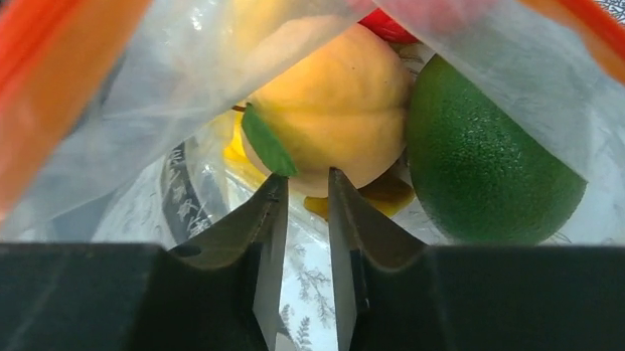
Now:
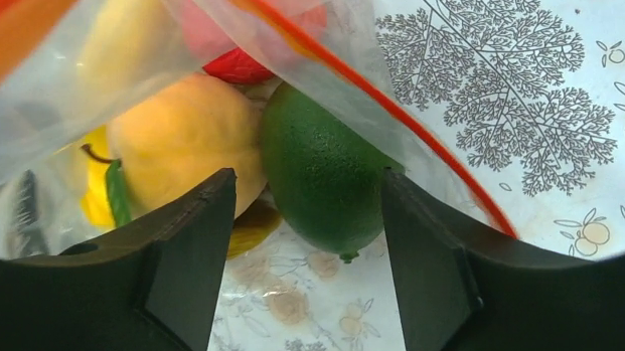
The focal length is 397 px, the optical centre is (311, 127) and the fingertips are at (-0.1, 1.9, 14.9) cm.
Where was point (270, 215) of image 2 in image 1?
[402, 191]
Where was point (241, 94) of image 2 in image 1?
[392, 51]
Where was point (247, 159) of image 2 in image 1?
[388, 122]
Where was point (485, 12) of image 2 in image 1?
out of view
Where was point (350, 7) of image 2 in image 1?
out of view
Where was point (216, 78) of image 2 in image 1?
[368, 31]
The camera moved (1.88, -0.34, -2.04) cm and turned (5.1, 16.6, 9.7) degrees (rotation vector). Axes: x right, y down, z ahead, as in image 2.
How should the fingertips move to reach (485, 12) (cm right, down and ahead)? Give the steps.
In image 1: out of view, so can't triangulate
Estimated depth: about 18.2 cm
Right of the camera = (x - centre x) * depth / focal length = (485 - 311) * 18.2 / 397 = 8.0 cm
Down from the camera = (y - centre y) * depth / focal length = (12 - 127) * 18.2 / 397 = -5.3 cm
Offset = (right, down, depth) - fingertips = (8.0, -5.3, 18.2) - (-0.1, 1.9, 14.9) = (8.1, -7.2, 3.3) cm
Between the fingers? no
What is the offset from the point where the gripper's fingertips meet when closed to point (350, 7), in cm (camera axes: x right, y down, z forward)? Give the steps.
In image 1: out of view, so can't triangulate
Estimated depth: about 20.5 cm
Right of the camera = (x - centre x) * depth / focal length = (350 - 311) * 20.5 / 397 = 2.0 cm
Down from the camera = (y - centre y) * depth / focal length = (7 - 127) * 20.5 / 397 = -6.2 cm
Offset = (right, down, depth) - fingertips = (2.0, -6.2, 20.5) - (-0.1, 1.9, 14.9) = (2.1, -8.1, 5.6) cm
Between the fingers? no
